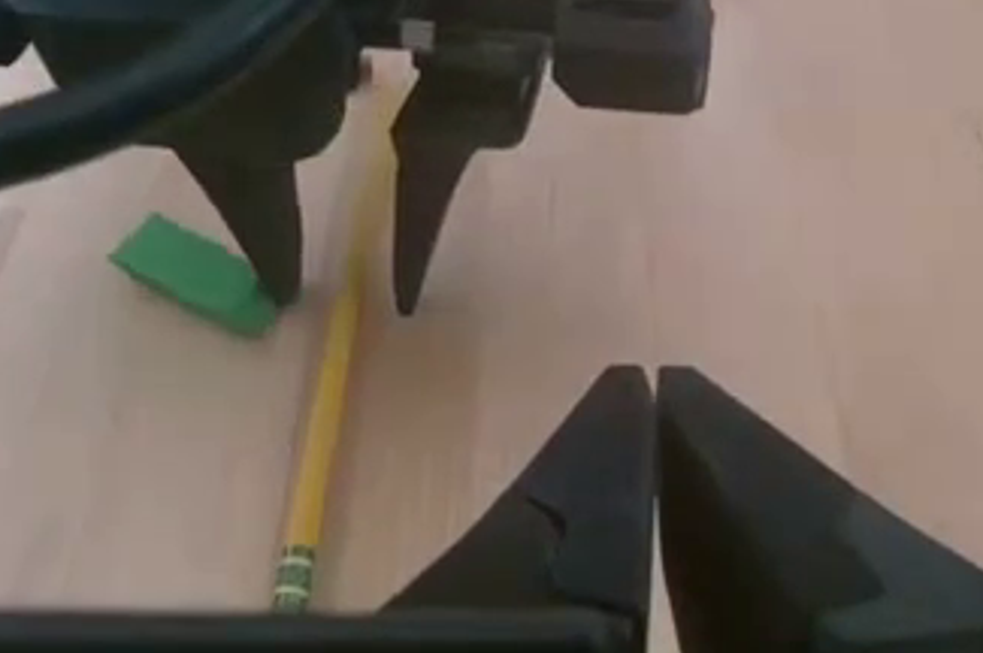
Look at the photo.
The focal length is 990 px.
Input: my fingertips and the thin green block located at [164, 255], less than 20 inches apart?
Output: yes
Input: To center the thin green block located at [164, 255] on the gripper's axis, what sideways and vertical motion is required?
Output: left: 5.0 inches / down: 1.7 inches
